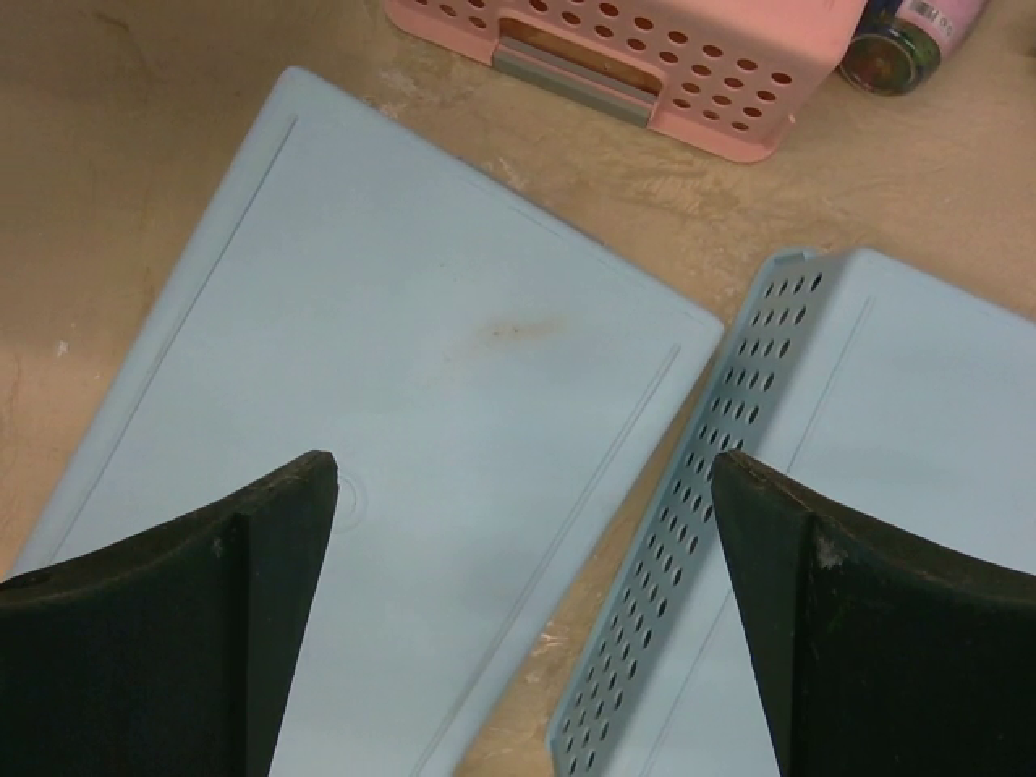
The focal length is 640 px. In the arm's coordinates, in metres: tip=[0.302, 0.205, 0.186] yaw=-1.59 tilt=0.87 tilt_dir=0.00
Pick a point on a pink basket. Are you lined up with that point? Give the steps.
Pink basket: at (724, 68)
Going straight down, the gripper lands at: (529, 434)
Gap right in the image ≈ 0.079 m
Gap up in the image ≈ 0.147 m
Image right, in the arm's axes = (cos(yaw), sin(yaw)) = (cos(-1.59), sin(-1.59)) = (-0.019, -1.000)
Image up, in the arm's axes = (-sin(yaw), cos(yaw)) = (1.000, -0.019)
Move = gap right · image right + gap up · image up = 0.079 · (-0.019, -1.000) + 0.147 · (1.000, -0.019) = (0.145, -0.082) m
Goal = tip + move = (0.302, 0.205) + (0.145, -0.082) = (0.447, 0.123) m
Distance to move = √(0.145² + (-0.082)²) = 0.167 m
Lined up (within 0.02 m)? 0.167 ≥ 0.02, so no
